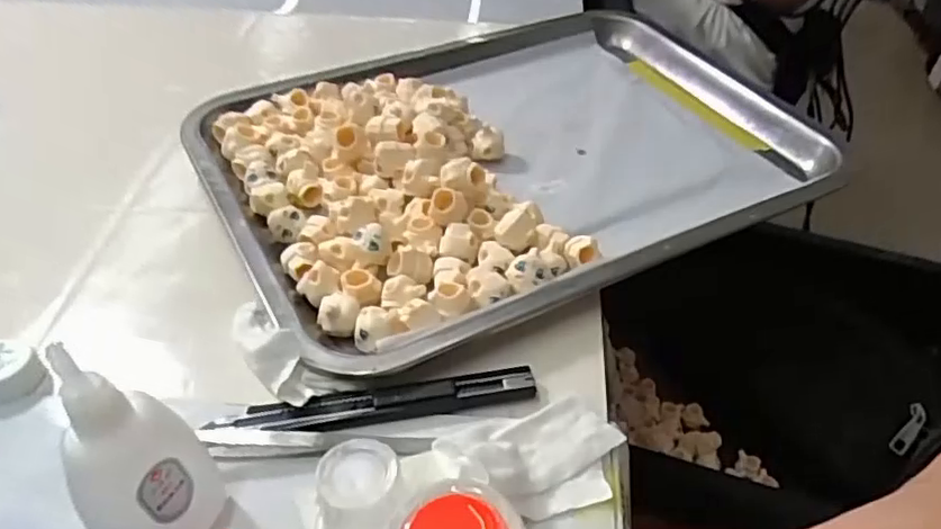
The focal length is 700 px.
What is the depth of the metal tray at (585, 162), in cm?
42.6
